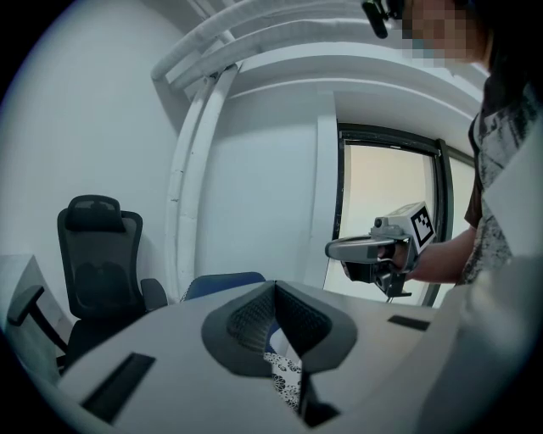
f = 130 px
(1) What is the depth value of the surface at 331,133 in cm?
Solution: 51.2 centimeters
(2) Which one is closer up, the surface at 162,269 or the surface at 265,192?
Solution: the surface at 265,192
(3) How far away does the surface at 301,296 sit from the point where this was shot in cm?
Solution: 7.7 centimeters
(4) Kindly provide the distance between the surface at 277,180 and the surface at 314,101. I need it in cm.
Solution: 51.6 centimeters
(5) Find the distance between the surface at 162,269 and the surface at 265,192. I need it in cm.
Solution: 103.8 centimeters
(6) So how far away from us is the surface at 277,180 in this picture in cm?
Solution: 62.1 centimeters
